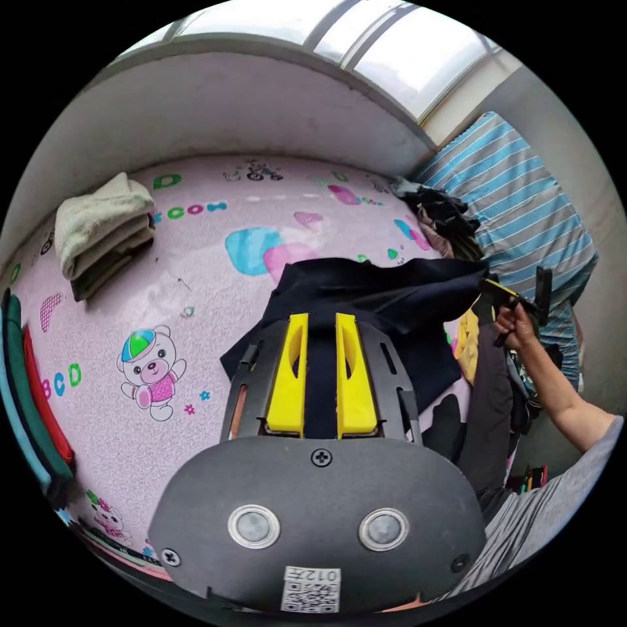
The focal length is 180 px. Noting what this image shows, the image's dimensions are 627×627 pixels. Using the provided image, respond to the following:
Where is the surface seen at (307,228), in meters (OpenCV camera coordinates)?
(-0.031, -0.287, 0.553)

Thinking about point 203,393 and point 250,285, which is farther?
point 250,285

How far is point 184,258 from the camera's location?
0.359m

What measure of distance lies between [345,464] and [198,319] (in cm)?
37.9

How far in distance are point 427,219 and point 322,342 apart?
1.109 m

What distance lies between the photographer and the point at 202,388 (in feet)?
0.936

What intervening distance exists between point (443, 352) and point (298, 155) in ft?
3.900

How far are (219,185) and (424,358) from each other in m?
0.888

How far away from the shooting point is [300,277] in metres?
0.437

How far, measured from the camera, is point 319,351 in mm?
384

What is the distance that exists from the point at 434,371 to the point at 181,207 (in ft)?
3.040

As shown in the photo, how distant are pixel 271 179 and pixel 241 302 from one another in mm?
570

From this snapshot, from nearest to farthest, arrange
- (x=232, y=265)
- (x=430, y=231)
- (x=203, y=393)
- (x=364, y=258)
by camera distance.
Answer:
(x=203, y=393), (x=232, y=265), (x=364, y=258), (x=430, y=231)

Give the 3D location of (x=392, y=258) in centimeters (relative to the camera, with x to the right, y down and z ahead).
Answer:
(30.9, -24.3, 69.1)

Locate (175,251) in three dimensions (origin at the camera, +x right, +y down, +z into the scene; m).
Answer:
(-0.345, -0.161, 0.353)

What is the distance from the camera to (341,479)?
41 millimetres

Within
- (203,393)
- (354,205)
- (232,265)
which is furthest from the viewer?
(354,205)

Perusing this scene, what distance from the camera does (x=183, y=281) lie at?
34.0 cm

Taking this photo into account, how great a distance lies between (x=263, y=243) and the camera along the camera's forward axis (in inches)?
18.21

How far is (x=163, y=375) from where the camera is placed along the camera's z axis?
262 millimetres

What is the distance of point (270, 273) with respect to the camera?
0.435 meters

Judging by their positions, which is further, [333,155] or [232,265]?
[333,155]

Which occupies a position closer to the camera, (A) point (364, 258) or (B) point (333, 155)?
(A) point (364, 258)
